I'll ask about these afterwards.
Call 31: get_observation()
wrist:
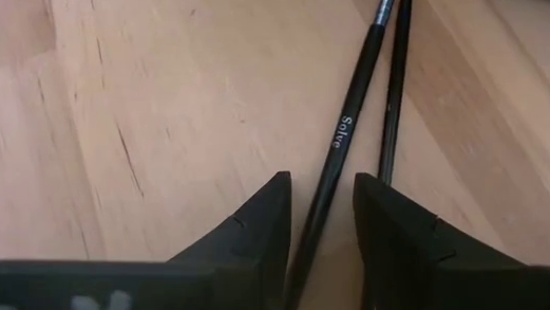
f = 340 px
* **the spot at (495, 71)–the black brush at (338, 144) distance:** 0.066 m
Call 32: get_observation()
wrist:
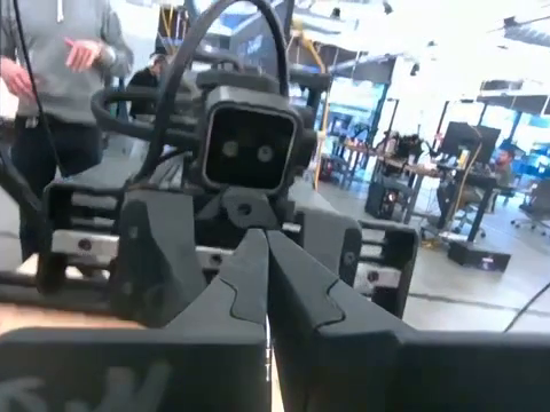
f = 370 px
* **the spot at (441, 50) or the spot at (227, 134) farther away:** The spot at (441, 50)
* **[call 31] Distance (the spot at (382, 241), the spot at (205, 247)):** 0.041 m
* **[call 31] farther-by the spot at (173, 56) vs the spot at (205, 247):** 0.064 m
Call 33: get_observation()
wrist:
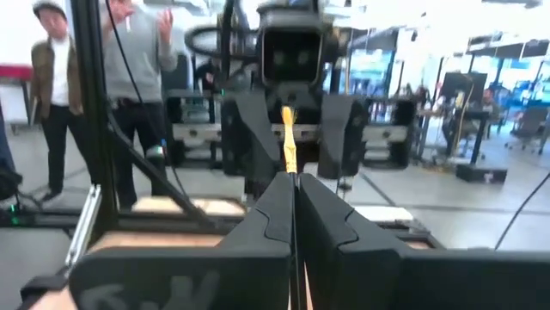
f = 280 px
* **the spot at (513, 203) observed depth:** 3.007 m
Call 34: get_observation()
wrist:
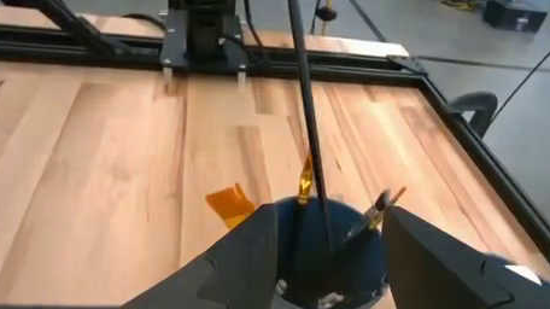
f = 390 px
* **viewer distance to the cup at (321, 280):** 0.244 m
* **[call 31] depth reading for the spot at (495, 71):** 0.119 m
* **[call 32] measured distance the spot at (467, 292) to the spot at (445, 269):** 0.452 m
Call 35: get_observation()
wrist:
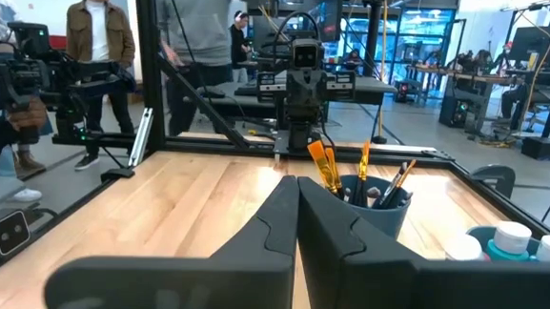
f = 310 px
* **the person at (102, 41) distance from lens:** 2.301 m
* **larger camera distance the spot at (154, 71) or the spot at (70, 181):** The spot at (70, 181)
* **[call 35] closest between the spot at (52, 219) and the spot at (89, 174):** The spot at (52, 219)
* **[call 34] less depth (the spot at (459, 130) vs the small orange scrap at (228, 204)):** The small orange scrap at (228, 204)
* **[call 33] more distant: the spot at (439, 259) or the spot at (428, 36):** The spot at (428, 36)
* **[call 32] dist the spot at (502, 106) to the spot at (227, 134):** 5.831 m
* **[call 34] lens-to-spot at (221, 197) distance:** 0.182 m
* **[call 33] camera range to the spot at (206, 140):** 0.206 m
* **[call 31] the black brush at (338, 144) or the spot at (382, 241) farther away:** The black brush at (338, 144)
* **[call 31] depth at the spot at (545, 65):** 0.119 m
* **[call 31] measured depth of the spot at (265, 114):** 0.119 m
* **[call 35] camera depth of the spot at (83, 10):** 2.269 m
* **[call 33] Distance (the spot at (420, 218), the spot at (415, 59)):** 3.035 m
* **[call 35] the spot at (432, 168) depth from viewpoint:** 0.740 m
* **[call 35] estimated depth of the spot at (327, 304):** 0.069 m
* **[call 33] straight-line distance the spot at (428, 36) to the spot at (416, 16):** 0.367 m
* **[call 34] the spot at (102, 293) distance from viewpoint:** 0.312 m
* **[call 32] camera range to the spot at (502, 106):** 5.070 m
